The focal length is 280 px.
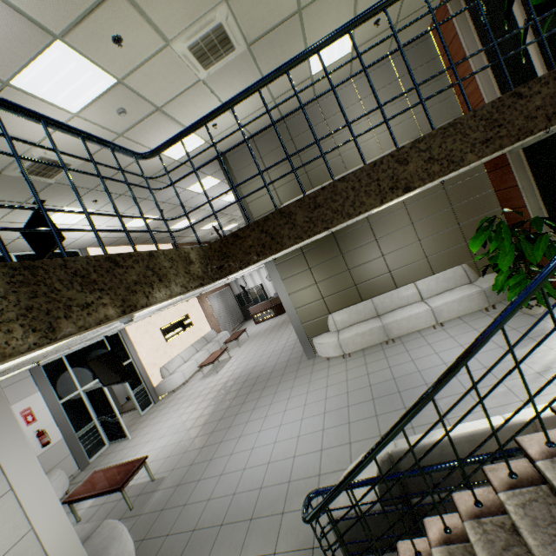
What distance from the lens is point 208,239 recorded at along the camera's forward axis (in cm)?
2053

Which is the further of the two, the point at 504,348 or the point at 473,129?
the point at 504,348

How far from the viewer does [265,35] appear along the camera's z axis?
4809 millimetres

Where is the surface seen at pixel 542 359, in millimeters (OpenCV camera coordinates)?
(4219, 1295, 4434)

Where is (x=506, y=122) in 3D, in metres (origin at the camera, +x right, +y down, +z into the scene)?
(1.41, -0.96, 1.71)

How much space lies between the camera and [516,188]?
6145 millimetres

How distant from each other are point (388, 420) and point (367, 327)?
2982 millimetres

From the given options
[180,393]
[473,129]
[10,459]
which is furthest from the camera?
[180,393]

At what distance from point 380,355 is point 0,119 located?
23.9 ft

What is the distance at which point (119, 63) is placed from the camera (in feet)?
13.6

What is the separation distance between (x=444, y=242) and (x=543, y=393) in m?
4.43

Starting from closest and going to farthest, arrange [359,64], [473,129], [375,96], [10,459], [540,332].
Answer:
1. [473,129]
2. [375,96]
3. [10,459]
4. [540,332]
5. [359,64]

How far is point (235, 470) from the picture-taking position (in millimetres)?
5074

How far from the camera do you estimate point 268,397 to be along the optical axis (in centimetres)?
735

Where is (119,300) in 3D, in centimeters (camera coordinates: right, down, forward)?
(-72, 10, 126)

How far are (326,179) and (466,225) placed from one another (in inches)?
151

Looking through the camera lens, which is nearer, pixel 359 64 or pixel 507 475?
pixel 507 475

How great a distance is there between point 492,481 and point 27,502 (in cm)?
450

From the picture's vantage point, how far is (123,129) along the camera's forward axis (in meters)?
5.52

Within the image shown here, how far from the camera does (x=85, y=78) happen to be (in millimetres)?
4125

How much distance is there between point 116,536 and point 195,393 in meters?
6.55

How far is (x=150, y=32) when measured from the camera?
389cm

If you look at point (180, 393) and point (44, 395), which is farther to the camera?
point (180, 393)
